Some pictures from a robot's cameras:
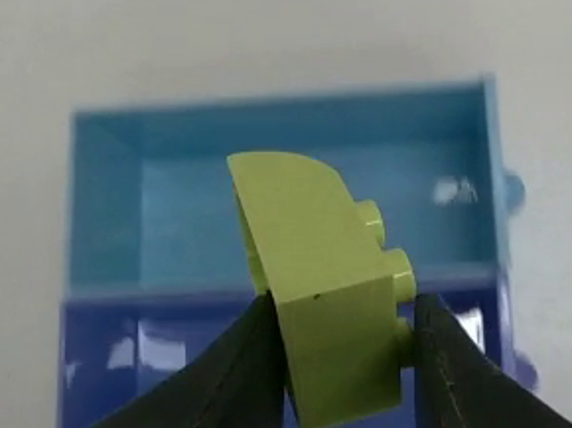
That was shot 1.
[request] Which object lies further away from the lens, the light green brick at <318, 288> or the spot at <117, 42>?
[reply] The spot at <117, 42>.
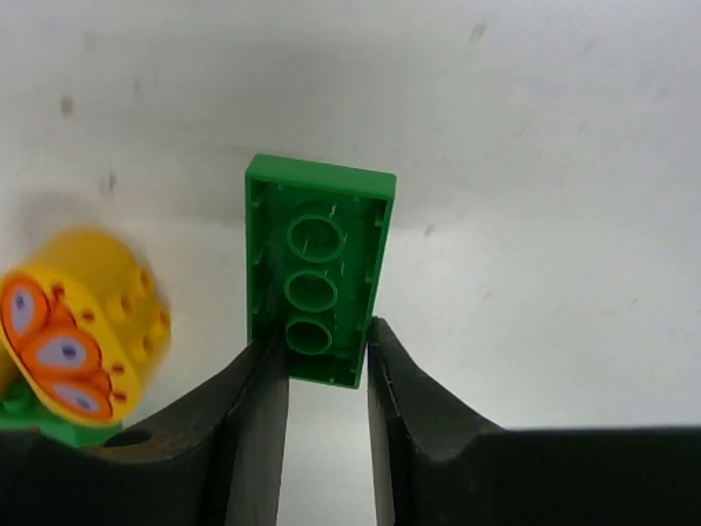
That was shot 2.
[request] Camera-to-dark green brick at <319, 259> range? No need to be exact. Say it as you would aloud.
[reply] Twelve centimetres.
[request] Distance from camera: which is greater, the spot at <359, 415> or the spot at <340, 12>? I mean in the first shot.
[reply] The spot at <340, 12>.
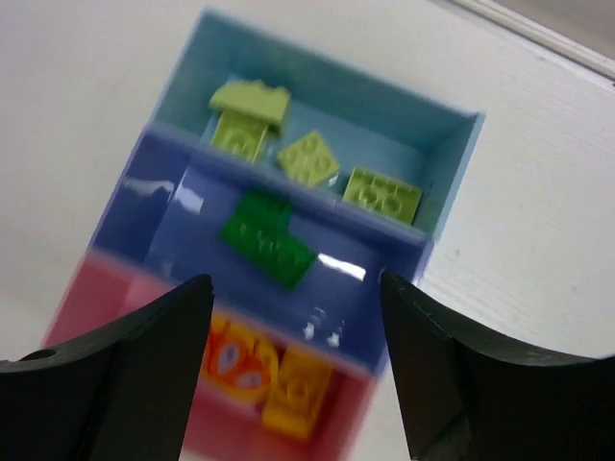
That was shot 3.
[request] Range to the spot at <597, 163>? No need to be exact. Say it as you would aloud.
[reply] Twenty-seven centimetres.
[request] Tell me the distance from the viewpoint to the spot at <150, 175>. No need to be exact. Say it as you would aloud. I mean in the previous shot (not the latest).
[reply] Eighteen centimetres.
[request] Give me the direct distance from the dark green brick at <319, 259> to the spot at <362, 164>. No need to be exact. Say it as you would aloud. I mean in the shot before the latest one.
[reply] Six centimetres.
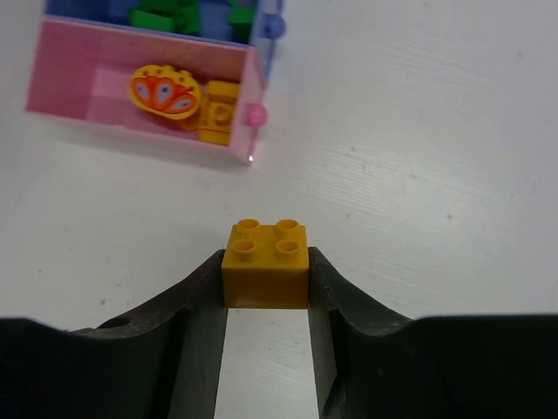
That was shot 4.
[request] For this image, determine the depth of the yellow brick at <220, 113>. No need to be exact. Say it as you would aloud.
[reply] Thirty centimetres.
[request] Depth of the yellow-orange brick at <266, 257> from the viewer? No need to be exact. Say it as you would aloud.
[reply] Thirteen centimetres.
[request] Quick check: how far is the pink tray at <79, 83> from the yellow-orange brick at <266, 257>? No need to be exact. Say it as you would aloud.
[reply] Twenty-eight centimetres.
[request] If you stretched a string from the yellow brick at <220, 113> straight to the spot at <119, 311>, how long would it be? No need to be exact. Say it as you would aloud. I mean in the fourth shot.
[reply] Twenty-one centimetres.
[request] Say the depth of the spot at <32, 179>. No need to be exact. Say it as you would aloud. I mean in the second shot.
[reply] Eighteen centimetres.
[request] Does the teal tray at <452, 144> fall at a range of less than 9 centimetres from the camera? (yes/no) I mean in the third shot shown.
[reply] No.
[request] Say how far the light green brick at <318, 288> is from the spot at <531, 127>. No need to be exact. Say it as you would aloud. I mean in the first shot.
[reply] Twenty-six centimetres.
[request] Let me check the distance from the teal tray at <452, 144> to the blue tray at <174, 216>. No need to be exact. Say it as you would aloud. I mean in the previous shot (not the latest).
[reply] Nineteen centimetres.
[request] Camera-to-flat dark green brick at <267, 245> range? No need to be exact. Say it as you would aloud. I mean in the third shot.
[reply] Twenty-five centimetres.
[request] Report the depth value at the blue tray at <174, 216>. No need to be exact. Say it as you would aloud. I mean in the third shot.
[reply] Twenty-seven centimetres.
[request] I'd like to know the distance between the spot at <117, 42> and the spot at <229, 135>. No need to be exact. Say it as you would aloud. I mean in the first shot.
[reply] Ten centimetres.
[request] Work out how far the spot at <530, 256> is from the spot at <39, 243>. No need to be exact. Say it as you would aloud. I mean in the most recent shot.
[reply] Forty-five centimetres.
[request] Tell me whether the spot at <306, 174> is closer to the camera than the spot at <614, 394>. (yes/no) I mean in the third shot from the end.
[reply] Yes.
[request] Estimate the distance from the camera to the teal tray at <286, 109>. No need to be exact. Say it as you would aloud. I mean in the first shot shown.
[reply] Thirty-two centimetres.
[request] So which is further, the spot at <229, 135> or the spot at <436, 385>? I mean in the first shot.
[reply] The spot at <229, 135>.
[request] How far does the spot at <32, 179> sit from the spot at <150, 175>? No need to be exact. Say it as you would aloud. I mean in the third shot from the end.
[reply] Four centimetres.
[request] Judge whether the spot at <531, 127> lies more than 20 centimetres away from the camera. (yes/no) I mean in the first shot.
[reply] Yes.
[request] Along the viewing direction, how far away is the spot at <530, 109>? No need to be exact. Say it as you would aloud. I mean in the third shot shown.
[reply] Twenty-eight centimetres.
